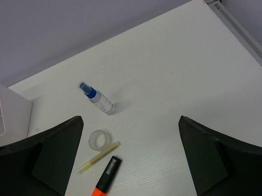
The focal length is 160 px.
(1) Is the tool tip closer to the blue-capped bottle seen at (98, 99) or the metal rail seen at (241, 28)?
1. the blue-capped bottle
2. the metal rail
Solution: 1. the blue-capped bottle
